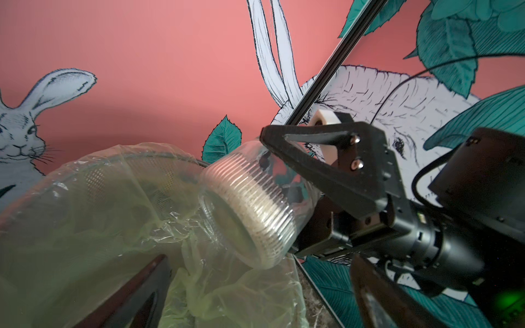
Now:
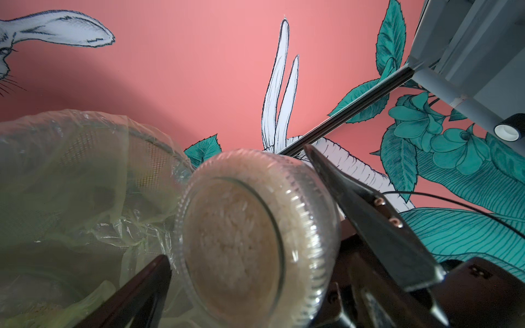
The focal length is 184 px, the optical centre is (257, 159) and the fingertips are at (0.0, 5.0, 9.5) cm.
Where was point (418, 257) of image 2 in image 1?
[361, 196]
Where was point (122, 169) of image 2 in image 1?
[138, 189]
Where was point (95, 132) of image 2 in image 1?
[98, 170]
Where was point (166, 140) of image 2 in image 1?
[164, 149]
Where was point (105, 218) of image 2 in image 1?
[153, 226]
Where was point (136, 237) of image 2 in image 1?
[184, 232]
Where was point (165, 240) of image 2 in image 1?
[206, 227]
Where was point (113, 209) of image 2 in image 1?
[153, 218]
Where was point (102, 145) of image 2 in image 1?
[111, 177]
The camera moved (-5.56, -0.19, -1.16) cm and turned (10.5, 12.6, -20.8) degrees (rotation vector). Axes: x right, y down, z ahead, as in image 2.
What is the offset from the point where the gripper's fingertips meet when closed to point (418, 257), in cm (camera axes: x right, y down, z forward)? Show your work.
Same point in image 1: (361, 196)
Lens distortion: small
Corrected for the turn = (361, 196) rotated by (-10.5, -12.6, 20.8) degrees = (294, 255)
Disparity in x = 294 - 418 = -124 px
Pixels from centre = 294 - 257 = 37 px
Depth = (focal length * move right - pixels from centre * move ahead) / disparity = (184 * (-5.56) - 37 * (-1.16)) / (-124) = (-1023.04 - (-42.92)) / (-124) = -980.12 / (-124) = 7.9 cm
Right of the camera: about 6.9 cm
Down from the camera: about 4.0 cm
Offset = (right, down, depth) - fingertips = (6.9, 4.0, 7.9) - (0.0, 5.0, 9.5) = (6.9, -1.0, -1.6) cm
Between the fingers? no
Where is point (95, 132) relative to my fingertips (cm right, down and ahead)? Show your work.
Same point in image 1: (98, 170)
Lens distortion: small
Corrected for the turn = (98, 170) rotated by (-10.5, -12.6, 20.8) degrees = (12, 129)
Disparity in x = 12 - 95 = -83 px
Pixels from centre = 12 - 257 = -245 px
Depth = (focal length * move right - pixels from centre * move ahead) / disparity = (184 * (-5.56) - (-245) * (-1.16)) / (-83) = (-1023.04 - 284.2) / (-83) = -1307.24 / (-83) = 15.7 cm
Right of the camera: about -13.8 cm
Down from the camera: about -2.1 cm
Offset = (right, down, depth) - fingertips = (-13.8, -2.1, 15.7) - (0.0, 5.0, 9.5) = (-13.8, -7.1, 6.2) cm
Between the fingers? no
